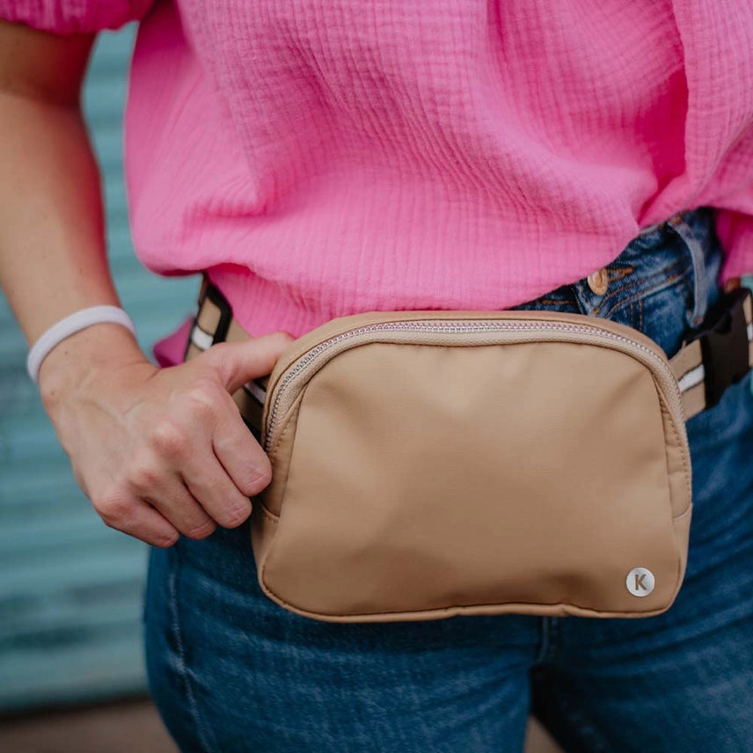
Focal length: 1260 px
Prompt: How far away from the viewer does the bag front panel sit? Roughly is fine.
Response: Maybe 561 mm.

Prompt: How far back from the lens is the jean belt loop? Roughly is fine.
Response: Its depth is about 628 mm.

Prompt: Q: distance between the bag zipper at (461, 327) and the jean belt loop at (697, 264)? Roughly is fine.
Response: Approximately 141 mm.

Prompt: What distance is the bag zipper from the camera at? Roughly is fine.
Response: 566 mm or so.

